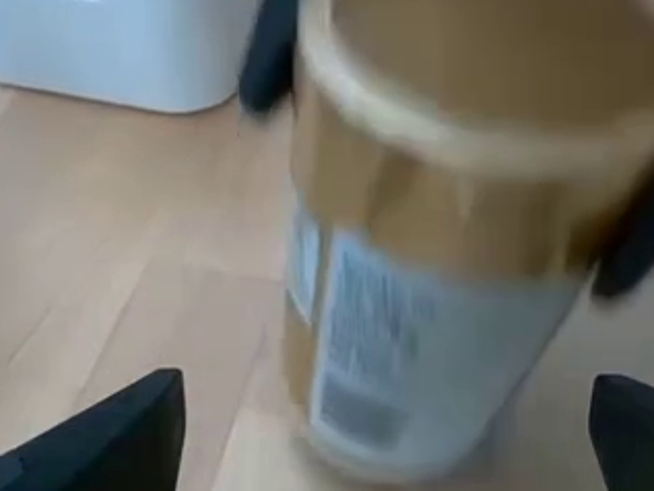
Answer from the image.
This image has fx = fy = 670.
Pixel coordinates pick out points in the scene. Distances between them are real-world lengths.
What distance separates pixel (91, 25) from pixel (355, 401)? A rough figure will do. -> ~191 mm
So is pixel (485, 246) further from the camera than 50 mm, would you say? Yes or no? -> yes
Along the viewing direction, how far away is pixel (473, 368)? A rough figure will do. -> ~117 mm
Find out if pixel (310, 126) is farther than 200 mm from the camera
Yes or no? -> no
